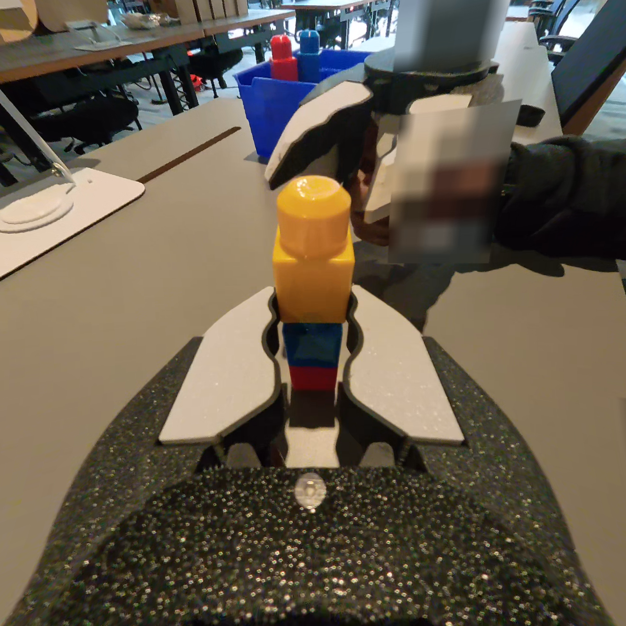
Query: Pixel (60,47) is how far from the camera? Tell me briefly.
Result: The depth is 124.8 cm.
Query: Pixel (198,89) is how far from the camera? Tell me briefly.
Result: The depth is 323.0 cm.
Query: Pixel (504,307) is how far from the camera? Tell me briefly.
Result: The depth is 23.7 cm.
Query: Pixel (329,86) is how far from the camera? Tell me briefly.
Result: The depth is 15.7 cm.
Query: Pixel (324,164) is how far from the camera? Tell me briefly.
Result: The depth is 15.9 cm.
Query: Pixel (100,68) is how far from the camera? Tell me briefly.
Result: The depth is 136.4 cm.
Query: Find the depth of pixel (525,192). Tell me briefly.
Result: 23.3 cm or so.
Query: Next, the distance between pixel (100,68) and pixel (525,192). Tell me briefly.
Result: Straight line: 207.2 cm.
